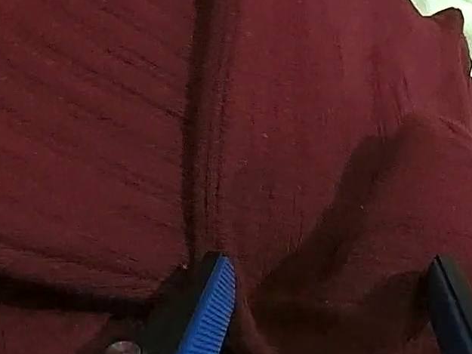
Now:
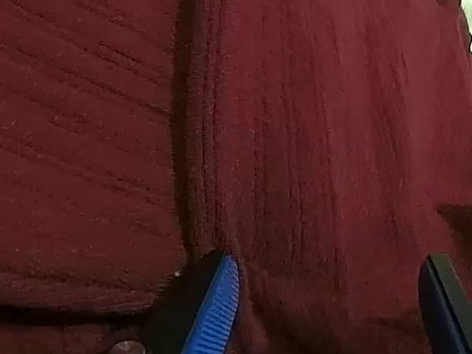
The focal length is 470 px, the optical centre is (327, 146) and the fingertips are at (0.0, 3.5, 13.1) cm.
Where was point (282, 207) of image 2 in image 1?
[283, 212]
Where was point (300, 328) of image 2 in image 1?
[296, 330]
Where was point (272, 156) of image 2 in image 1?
[276, 163]
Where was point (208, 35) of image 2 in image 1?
[221, 44]
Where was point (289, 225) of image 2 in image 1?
[290, 230]
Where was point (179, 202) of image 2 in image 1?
[185, 200]
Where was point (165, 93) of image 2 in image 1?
[179, 97]
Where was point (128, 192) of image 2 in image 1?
[139, 187]
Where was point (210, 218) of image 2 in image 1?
[213, 218]
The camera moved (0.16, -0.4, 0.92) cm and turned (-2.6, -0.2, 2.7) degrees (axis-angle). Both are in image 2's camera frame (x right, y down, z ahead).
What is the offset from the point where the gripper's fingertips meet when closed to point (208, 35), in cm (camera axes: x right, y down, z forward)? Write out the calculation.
In image 1: (221, 44)
Lens distortion: too large to triangulate
Depth ≈ 13.5 cm
Right of the camera ≈ -3.6 cm
Down from the camera ≈ -3.3 cm
From the fingertips = (right, down, depth) − fingertips = (-3.6, -3.3, 13.5) − (0.0, 3.5, 13.1) = (-3.6, -6.8, 0.4) cm
Is that point where the fingertips would close? no
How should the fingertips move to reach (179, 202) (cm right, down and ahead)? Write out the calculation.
In image 1: (185, 200)
Lens distortion: small
Corrected for the turn = (185, 200) rotated by (2.6, 0.2, -2.7) degrees = (190, 185)
Parallax in y = 185 − 202 = -17 px
Pixels from centre = 185 − 146 = 39 px
Depth = (focal length × move down − pixels from centre × move ahead) / parallax = (470 × (-0.4) − 39 × 0.92) / (-17) = (-188 − 35.88) / (-17) = -223.88 / (-17) = 13.2 cm
Right of the camera = (x − centre x) × depth / focal length = (179 − 327) × 13.2 / 470 = -4.2 cm
Down from the camera = (y − centre y) × depth / focal length = (202 − 146) × 13.2 / 470 = 1.6 cm
From the fingertips = (right, down, depth) − fingertips = (-4.2, 1.6, 13.2) − (0.0, 3.5, 13.1) = (-4.2, -1.9, 0.1) cm
Is that point where the fingertips would close? maybe
